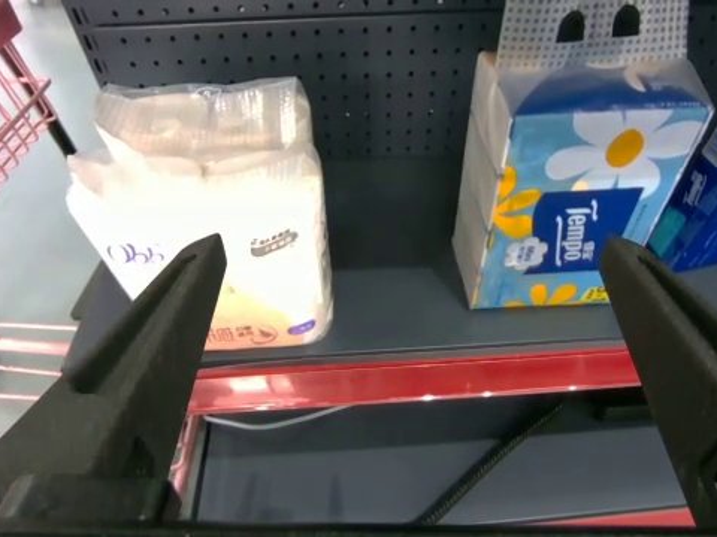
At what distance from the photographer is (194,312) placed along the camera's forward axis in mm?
108

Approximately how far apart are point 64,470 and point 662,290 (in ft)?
0.36

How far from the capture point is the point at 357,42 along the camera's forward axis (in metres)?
0.47

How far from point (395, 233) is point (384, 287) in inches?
2.63

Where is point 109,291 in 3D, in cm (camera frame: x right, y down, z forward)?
(-22.9, 2.1, 45.8)

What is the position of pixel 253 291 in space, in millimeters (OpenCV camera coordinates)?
(-74, 16, 350)

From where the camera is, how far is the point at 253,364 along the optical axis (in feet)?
1.26

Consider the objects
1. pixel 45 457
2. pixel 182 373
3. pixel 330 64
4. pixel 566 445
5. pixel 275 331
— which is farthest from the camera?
pixel 566 445

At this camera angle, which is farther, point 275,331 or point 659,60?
point 275,331

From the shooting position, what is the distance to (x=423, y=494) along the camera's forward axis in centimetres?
64.1

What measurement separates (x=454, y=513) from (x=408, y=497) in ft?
0.21

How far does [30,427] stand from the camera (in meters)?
0.07

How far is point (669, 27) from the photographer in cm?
30.0

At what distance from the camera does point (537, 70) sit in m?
0.31

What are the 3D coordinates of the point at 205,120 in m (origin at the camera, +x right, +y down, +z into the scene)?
(-0.114, -0.110, 0.368)

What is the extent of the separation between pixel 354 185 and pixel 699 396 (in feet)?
1.50

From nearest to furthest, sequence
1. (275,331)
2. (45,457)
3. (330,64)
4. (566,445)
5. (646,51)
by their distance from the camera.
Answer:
(45,457) < (646,51) < (275,331) < (330,64) < (566,445)

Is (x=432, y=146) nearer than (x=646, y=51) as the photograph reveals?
No

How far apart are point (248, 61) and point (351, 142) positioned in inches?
5.23

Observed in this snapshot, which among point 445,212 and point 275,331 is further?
point 445,212

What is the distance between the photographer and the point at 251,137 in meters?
0.36

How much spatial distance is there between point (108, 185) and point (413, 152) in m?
0.34

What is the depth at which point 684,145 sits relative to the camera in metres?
0.30
